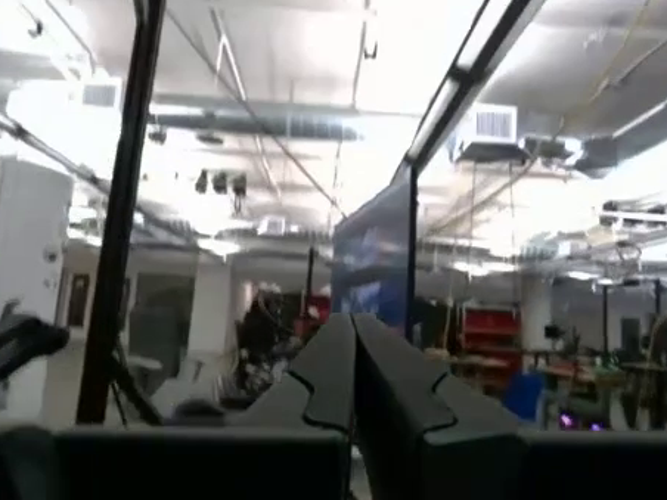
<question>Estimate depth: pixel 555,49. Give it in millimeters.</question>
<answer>3161 mm</answer>
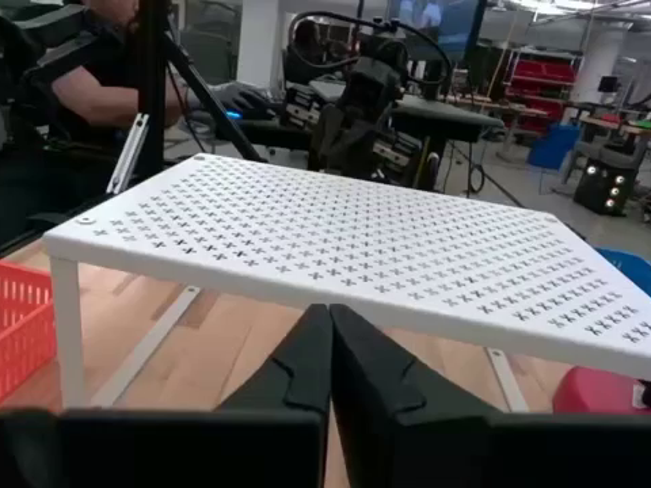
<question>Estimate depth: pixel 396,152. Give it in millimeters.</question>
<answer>564 mm</answer>
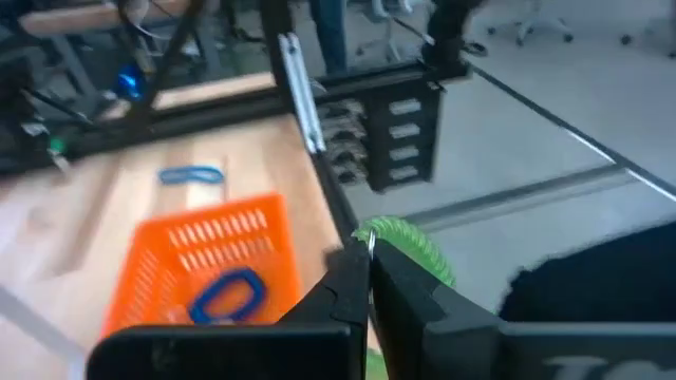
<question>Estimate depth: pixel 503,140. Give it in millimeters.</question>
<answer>1897 mm</answer>
